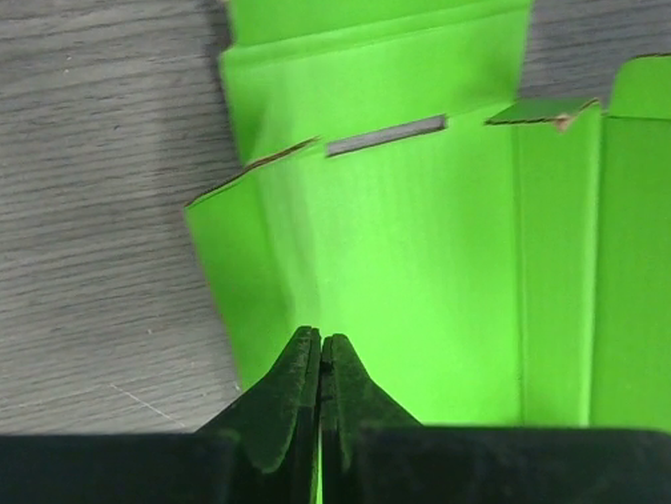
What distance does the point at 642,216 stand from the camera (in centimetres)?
15.7

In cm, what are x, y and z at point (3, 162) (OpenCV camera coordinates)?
(-7.5, -2.0, 12.9)

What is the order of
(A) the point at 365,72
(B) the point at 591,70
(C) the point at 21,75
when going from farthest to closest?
(B) the point at 591,70
(A) the point at 365,72
(C) the point at 21,75

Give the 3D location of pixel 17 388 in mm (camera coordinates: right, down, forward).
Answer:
(-84, 36, 148)

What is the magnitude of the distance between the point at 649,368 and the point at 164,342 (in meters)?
0.14

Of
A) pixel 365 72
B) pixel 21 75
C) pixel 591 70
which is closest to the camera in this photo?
pixel 21 75

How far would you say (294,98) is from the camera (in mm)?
143

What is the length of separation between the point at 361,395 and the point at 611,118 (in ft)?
0.36

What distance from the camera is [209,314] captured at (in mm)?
158

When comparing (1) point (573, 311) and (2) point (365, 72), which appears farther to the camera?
(1) point (573, 311)

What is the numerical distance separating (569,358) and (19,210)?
165mm

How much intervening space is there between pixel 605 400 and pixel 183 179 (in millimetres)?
147

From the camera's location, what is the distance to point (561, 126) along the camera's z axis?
15.5 cm

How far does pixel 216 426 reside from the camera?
0.273 ft

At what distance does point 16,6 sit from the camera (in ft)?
0.39

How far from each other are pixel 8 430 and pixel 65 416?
1.5 cm

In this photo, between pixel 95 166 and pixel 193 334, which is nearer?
pixel 95 166

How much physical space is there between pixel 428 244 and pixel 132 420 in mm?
100

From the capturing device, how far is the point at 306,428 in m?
0.08

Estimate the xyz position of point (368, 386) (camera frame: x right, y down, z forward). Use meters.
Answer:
(0.006, 0.024, 0.101)

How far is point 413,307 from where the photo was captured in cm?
17.7

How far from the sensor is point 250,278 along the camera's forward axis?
0.15 meters

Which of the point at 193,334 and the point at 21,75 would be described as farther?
the point at 193,334
